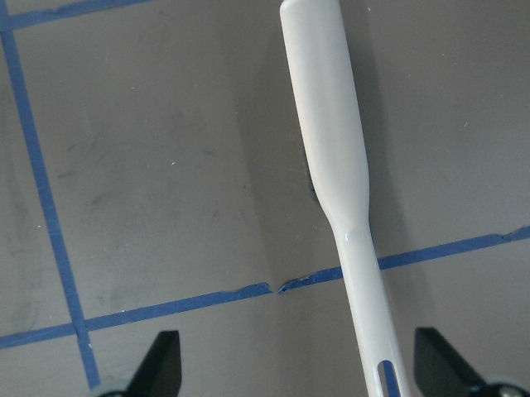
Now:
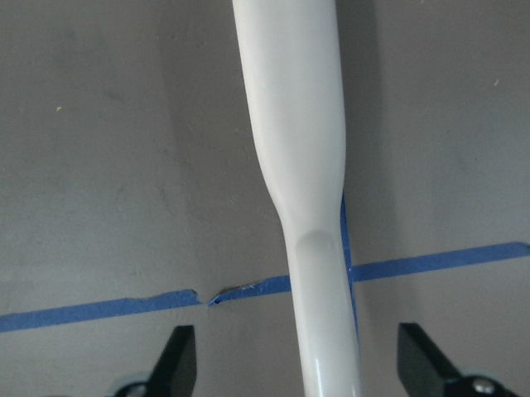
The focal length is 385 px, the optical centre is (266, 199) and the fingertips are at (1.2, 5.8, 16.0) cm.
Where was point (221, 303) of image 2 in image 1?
[286, 291]
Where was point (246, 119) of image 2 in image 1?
[298, 161]
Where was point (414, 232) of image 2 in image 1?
[419, 231]
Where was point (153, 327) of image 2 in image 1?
[239, 312]
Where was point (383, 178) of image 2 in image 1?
[394, 194]
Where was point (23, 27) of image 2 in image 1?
[149, 112]
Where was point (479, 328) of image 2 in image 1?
[475, 300]
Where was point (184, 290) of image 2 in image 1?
[260, 283]
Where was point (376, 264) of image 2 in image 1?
[394, 256]
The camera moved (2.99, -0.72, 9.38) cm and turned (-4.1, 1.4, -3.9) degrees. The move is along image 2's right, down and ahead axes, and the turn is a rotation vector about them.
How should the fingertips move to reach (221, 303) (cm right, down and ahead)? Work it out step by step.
Match in image 1: (286, 291)
Lens distortion: small
With the camera's turn undone = (286, 291) rotated by (4.1, -1.4, 3.9) degrees = (271, 263)
Parallax in x = 271 - 221 = 50 px
Pixels from centre = 271 - 266 = 5 px
Depth = (focal length * move right - pixels from centre * move ahead) / parallax = (385 * 2.99 - 5 * 9.38) / 50 = (1151.15 - 46.9) / 50 = 1104.25 / 50 = 22.1 cm
Right of the camera = (x - centre x) * depth / focal length = (221 - 266) * 22.1 / 385 = -2.6 cm
Down from the camera = (y - centre y) * depth / focal length = (303 - 199) * 22.1 / 385 = 6.0 cm
From the fingertips = (right, down, depth) - fingertips = (-2.6, 6.0, 22.1) - (1.2, 5.8, 16.0) = (-3.8, 0.2, 6.1) cm
Between the fingers? no
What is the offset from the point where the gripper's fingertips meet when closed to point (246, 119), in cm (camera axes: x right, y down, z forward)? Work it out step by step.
Match in image 1: (298, 161)
Lens distortion: small
With the camera's turn undone = (298, 161) rotated by (4.1, -1.4, 3.9) degrees = (292, 135)
Parallax in x = 292 - 246 = 46 px
Pixels from centre = 292 - 266 = 26 px
Depth = (focal length * move right - pixels from centre * move ahead) / parallax = (385 * 2.99 - 26 * 9.38) / 46 = (1151.15 - 243.88) / 46 = 907.27 / 46 = 19.7 cm
Right of the camera = (x - centre x) * depth / focal length = (246 - 266) * 19.7 / 385 = -1.0 cm
Down from the camera = (y - centre y) * depth / focal length = (119 - 199) * 19.7 / 385 = -4.1 cm
From the fingertips = (right, down, depth) - fingertips = (-1.0, -4.1, 19.7) - (1.2, 5.8, 16.0) = (-2.2, -9.9, 3.7) cm
Between the fingers? no
